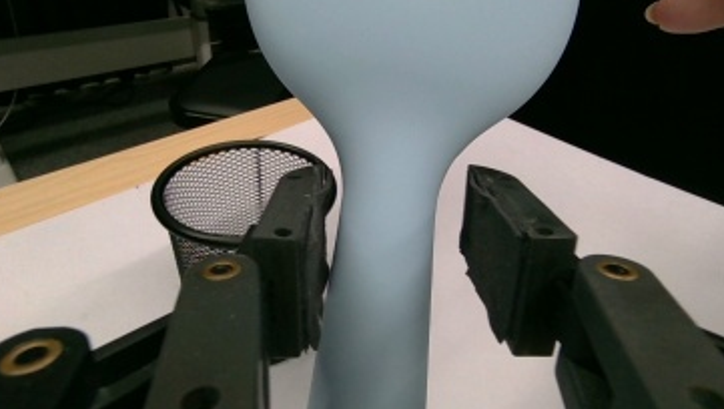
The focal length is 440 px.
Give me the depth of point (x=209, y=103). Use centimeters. Its depth is about 99.3 centimeters.
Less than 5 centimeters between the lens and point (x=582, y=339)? no
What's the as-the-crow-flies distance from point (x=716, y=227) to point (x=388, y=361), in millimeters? Estimated: 430 millimeters.
